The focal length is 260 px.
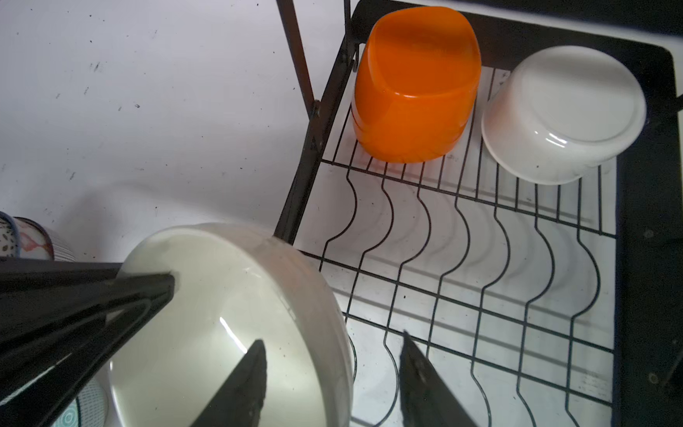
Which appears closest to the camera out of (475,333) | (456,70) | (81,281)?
(81,281)

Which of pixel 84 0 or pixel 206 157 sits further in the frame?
pixel 84 0

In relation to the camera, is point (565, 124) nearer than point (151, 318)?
No

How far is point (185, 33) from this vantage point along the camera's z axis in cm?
35.2

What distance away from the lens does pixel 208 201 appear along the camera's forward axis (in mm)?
288

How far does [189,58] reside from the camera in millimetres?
340

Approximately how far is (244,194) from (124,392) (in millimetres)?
193

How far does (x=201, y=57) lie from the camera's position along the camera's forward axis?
34.0 cm

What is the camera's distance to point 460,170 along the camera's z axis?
26.8 cm

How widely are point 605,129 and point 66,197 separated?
1.758ft

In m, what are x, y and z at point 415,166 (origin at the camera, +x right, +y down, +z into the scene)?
(0.075, -0.046, 0.272)

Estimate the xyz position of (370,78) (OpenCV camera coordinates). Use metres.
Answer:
(0.023, -0.101, 0.208)

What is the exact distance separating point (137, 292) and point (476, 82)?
0.796 feet

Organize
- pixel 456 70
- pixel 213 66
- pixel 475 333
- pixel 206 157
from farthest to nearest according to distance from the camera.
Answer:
1. pixel 213 66
2. pixel 206 157
3. pixel 475 333
4. pixel 456 70

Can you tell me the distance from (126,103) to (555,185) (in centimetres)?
50.0

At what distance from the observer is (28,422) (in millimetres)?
91

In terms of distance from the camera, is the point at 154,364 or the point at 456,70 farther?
the point at 456,70

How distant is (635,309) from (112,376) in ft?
1.105

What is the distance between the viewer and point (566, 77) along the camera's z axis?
21.5cm

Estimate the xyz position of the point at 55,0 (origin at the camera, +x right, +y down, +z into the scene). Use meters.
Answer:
(-0.448, -0.312, 0.384)

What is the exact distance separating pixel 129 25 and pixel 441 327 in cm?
54.5

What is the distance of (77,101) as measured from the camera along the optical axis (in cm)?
33.2

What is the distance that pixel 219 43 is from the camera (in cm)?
34.4
